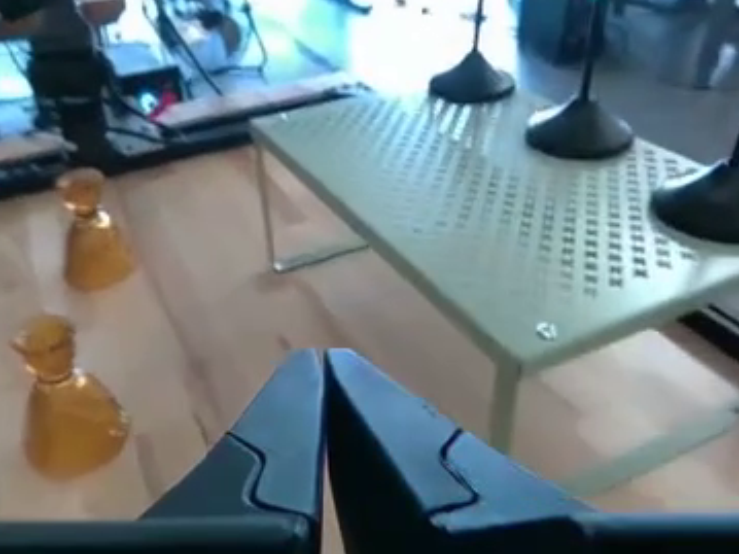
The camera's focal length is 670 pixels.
> What's the z-distance of the spot at pixel [577, 124] from the camera (mm)? Reply in plain English.
The camera is separated from the spot at pixel [577, 124] by 465 mm.
> Depth estimate for the spot at pixel [295, 151], please. [mm] Reply in plain English.
The distance from the camera to the spot at pixel [295, 151] is 479 mm.
> Relative to the camera, is the spot at pixel [141, 11] farther off than the spot at pixel [723, 307]?
yes
> Check which of the spot at pixel [48, 176] and the spot at pixel [482, 126] is farther from the camera. Reply in plain English.
Of the two, the spot at pixel [48, 176] and the spot at pixel [482, 126], the farther is the spot at pixel [48, 176].
> How far is the spot at pixel [141, 11] from the spot at pixel [163, 163] (mm)? Reply in plain English.
Between the spot at pixel [141, 11] and the spot at pixel [163, 163], the distance is 3258 mm.
> The spot at pixel [163, 163] is how far from the camera (mm)? Reply in plain English.
The distance from the camera to the spot at pixel [163, 163] comes out to 776 mm.
> Kindly provide the distance between the spot at pixel [295, 151] and the spot at pixel [577, 124]. [mm] Reply in plain English.
From the spot at pixel [295, 151] to the spot at pixel [577, 124] it is 190 mm.
